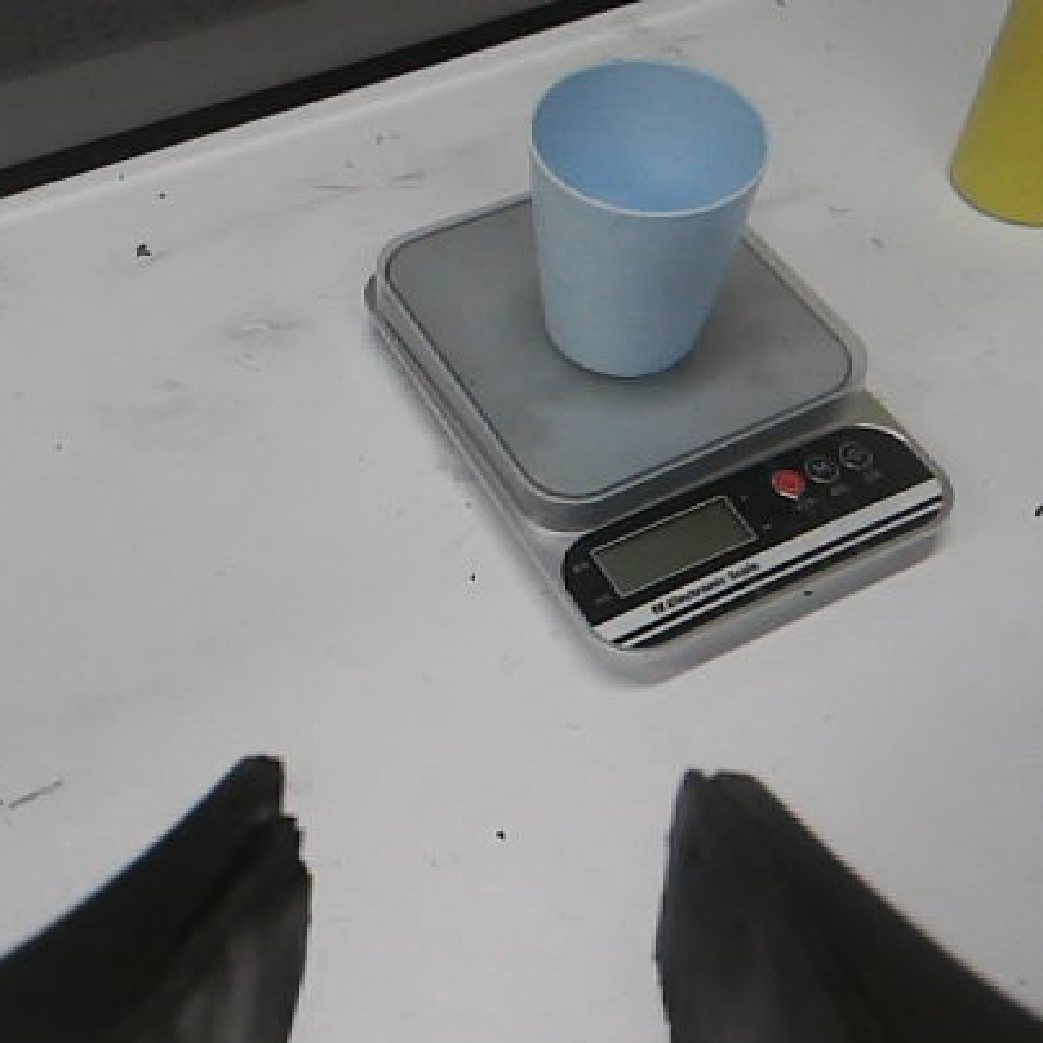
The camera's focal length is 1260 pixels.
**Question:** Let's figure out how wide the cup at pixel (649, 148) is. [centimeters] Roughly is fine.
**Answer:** 7 centimeters.

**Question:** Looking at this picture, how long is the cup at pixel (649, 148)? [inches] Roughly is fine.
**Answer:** 4 inches.

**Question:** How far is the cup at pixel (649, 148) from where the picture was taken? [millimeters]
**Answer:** 433 millimeters.

